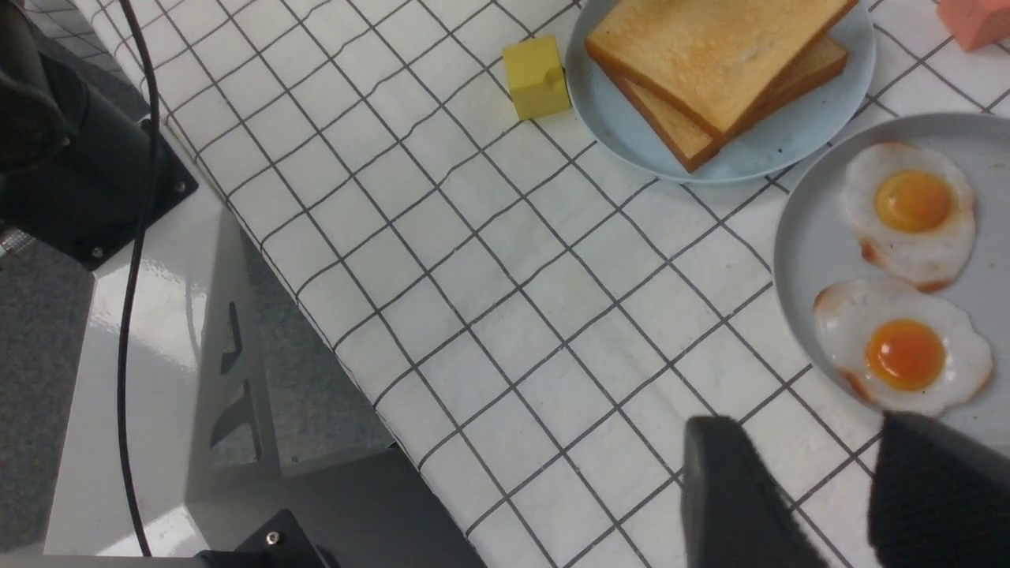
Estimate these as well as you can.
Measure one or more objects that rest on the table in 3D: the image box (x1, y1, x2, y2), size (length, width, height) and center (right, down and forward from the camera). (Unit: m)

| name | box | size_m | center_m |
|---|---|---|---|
| yellow cube | [503, 35, 571, 120] | [0.035, 0.035, 0.034] | [0.022, -0.134, 0.475] |

